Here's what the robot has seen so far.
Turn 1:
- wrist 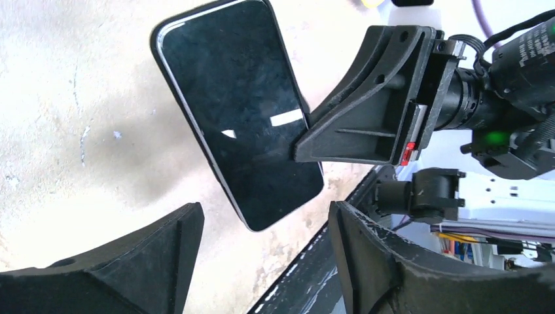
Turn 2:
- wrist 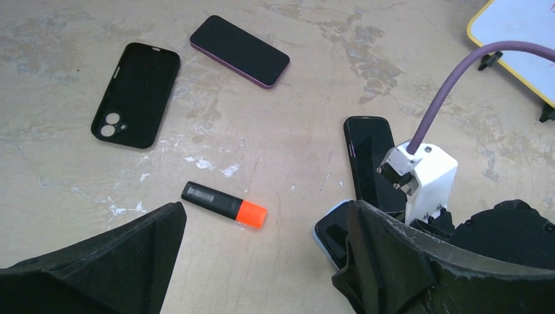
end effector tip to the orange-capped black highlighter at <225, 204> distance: 20.6 cm
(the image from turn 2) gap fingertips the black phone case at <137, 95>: 31.1 cm
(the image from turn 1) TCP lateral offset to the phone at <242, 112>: 1.6 cm to the left
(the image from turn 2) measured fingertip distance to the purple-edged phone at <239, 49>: 34.4 cm
